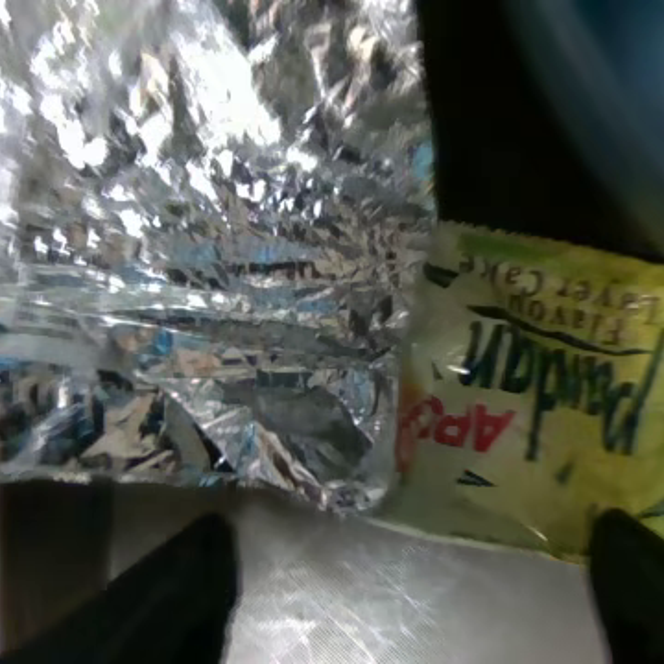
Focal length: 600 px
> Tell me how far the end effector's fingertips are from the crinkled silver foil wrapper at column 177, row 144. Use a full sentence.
Distance from the claw tips to the crinkled silver foil wrapper at column 177, row 144 is estimated at 67 millimeters.
